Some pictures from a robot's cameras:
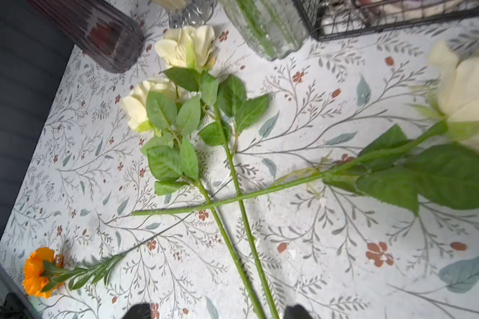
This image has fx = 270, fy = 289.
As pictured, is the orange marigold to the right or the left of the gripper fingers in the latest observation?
Left
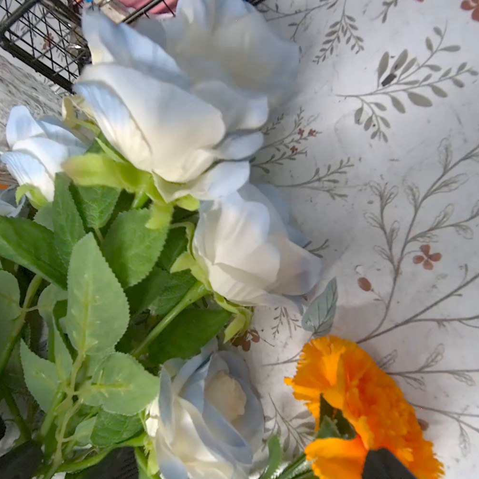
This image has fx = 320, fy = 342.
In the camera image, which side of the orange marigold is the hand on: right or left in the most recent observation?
Left
